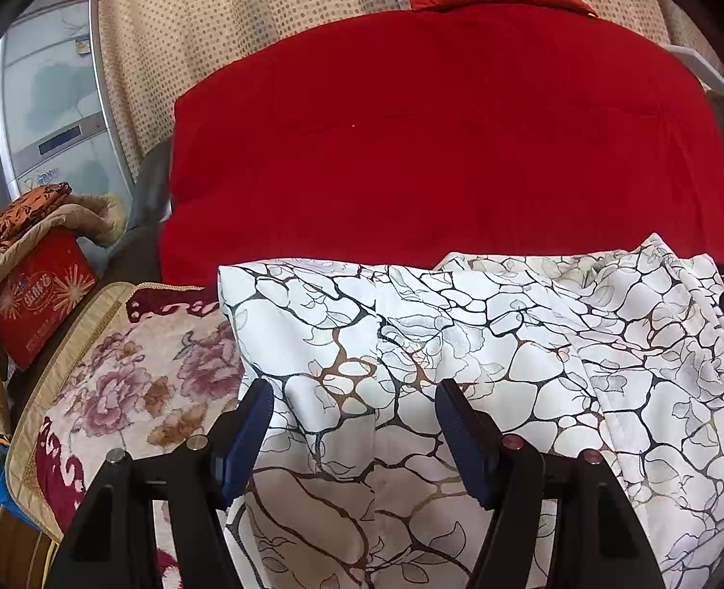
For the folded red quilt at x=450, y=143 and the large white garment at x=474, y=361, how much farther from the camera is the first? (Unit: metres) 0.232 m
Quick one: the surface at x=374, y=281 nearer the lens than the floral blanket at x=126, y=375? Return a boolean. True
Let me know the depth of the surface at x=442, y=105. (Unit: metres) 0.391 m
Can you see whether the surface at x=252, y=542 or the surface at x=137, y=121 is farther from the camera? The surface at x=137, y=121
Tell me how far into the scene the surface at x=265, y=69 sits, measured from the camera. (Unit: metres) 0.479 m
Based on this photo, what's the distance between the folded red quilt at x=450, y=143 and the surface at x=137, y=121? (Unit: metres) 1.108 m
